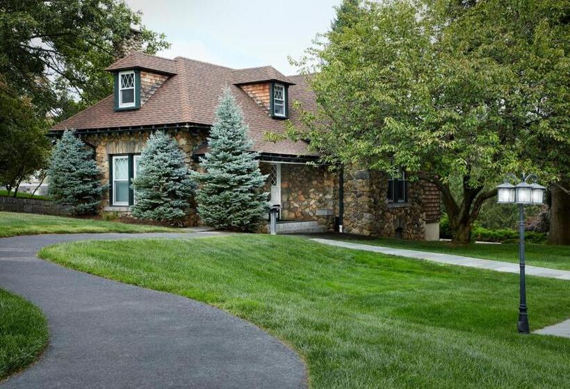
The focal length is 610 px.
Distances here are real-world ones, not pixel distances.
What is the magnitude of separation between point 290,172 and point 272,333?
1763 centimetres

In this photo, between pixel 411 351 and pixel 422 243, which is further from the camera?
pixel 422 243

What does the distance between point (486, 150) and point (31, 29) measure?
19.8m

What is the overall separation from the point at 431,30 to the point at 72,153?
13025 millimetres

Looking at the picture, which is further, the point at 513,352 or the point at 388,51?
the point at 388,51

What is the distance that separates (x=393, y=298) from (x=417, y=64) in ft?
27.3

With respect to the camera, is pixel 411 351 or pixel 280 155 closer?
pixel 411 351

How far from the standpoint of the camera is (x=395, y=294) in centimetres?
1141

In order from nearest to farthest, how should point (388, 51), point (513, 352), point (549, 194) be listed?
point (513, 352) < point (388, 51) < point (549, 194)

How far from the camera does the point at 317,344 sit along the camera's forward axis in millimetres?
6242

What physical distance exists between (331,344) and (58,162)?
714 inches

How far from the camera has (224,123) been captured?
19484 mm

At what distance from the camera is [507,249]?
20.4 meters

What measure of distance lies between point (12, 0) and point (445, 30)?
728 inches

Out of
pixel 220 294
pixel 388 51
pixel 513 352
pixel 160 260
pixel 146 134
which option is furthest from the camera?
pixel 146 134

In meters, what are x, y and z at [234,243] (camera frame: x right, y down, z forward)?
(-1.20, 1.17, 14.53)

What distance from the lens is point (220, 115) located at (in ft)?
64.1

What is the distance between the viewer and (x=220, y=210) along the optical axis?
19344 millimetres

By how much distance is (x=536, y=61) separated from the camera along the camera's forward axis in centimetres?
1598

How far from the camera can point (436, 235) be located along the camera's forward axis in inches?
1168

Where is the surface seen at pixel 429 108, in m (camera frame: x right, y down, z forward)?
(3.86, -2.30, 16.30)

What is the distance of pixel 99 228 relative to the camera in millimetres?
16203

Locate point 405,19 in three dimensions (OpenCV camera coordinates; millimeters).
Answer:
(3588, -5221, 18109)
